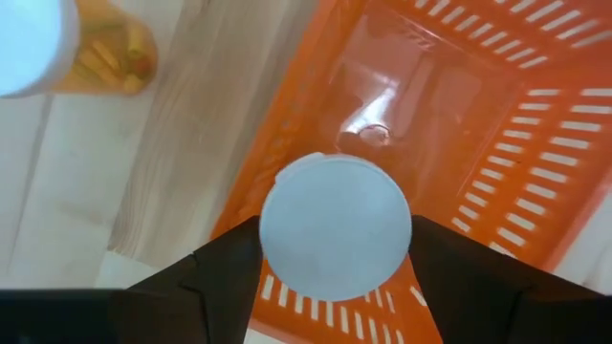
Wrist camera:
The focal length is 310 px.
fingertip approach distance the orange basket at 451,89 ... 2.4 inches
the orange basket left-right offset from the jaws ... 2.4 inches to the right
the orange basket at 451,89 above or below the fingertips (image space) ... above
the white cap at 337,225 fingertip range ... 0.6 inches
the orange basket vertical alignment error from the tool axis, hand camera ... 1.6 inches up
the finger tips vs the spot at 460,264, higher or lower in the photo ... higher
